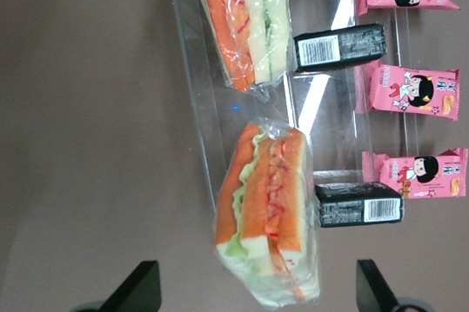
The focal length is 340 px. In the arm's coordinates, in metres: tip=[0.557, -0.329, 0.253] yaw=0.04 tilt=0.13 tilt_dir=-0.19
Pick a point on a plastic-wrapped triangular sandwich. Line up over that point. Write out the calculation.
Plastic-wrapped triangular sandwich: at (265, 213)
Spot straight below the gripper: (260, 254)
Gap right in the picture ≈ 0.004 m
Gap up in the picture ≈ 0.017 m
Picture right, in the arm's axes = (cos(yaw), sin(yaw)) = (cos(0.04), sin(0.04)) = (0.999, 0.040)
Picture up, in the arm's axes = (-sin(yaw), cos(yaw)) = (-0.040, 0.999)
Move = gap right × picture right + gap up × picture up = 0.004 × (0.999, 0.040) + 0.017 × (-0.040, 0.999) = (0.003, 0.017) m
New position = tip + move = (0.557, -0.329) + (0.003, 0.017) = (0.560, -0.312) m
Length of the move = √(0.003² + 0.017²) = 0.017 m
Lined up before moving (within 0.02 m)? 0.017 < 0.02, so yes
